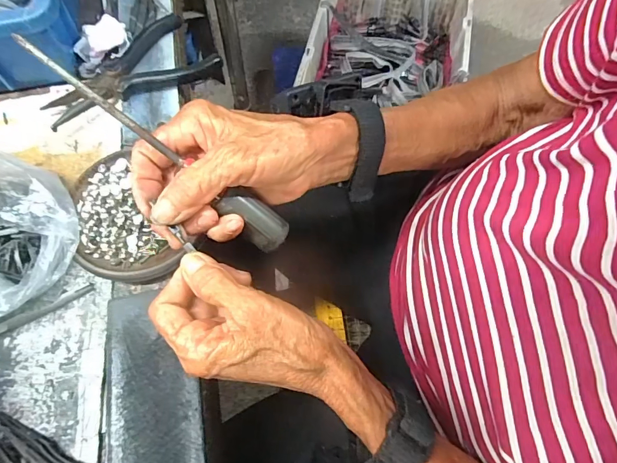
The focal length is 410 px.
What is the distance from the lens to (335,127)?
25.3cm

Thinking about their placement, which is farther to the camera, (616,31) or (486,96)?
(486,96)

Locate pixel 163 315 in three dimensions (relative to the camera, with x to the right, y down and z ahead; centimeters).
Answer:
(-8.0, 4.7, 21.8)

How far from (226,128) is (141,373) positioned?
16.2 cm

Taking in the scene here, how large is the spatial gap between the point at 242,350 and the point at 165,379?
0.266 feet

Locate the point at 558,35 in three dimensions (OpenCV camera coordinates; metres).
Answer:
(0.157, -0.122, 0.271)

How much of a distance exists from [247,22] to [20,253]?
1.282 m

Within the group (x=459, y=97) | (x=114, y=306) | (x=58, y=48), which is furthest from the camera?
(x=58, y=48)

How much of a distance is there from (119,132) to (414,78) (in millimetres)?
845

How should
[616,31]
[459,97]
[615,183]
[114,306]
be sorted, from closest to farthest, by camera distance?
[615,183] < [616,31] < [114,306] < [459,97]

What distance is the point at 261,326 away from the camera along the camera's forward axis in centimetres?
20.4

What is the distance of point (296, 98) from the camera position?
293 millimetres

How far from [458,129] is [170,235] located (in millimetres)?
225

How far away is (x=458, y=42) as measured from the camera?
38.71 inches

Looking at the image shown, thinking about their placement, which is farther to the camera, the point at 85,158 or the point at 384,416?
the point at 85,158

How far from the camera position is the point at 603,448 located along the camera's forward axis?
197 millimetres

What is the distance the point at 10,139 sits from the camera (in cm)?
35.1

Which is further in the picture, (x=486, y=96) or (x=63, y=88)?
(x=63, y=88)

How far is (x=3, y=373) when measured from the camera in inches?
10.20

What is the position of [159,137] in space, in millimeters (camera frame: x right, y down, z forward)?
(-87, -54, 236)

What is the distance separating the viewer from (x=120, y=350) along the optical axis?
257 mm

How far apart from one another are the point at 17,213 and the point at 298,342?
0.231 m

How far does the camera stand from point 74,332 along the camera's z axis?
0.273 metres
